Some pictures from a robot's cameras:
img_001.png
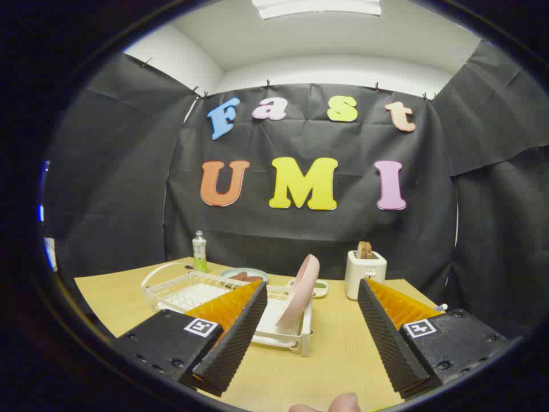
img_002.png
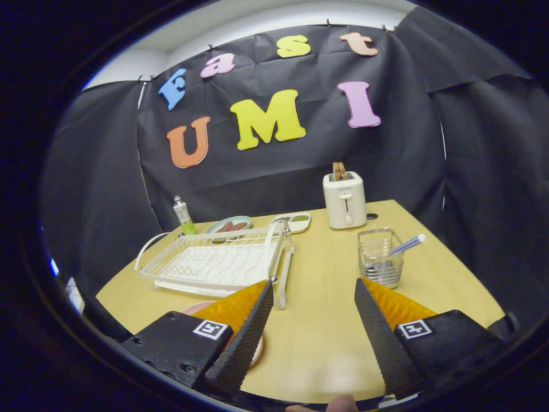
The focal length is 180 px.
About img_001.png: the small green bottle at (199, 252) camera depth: 28.2 inches.
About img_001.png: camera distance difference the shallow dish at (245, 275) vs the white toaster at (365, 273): 9.4 inches.
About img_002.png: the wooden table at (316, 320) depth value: 9.2 inches.
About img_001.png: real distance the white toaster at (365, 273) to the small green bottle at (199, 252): 25.4 inches.
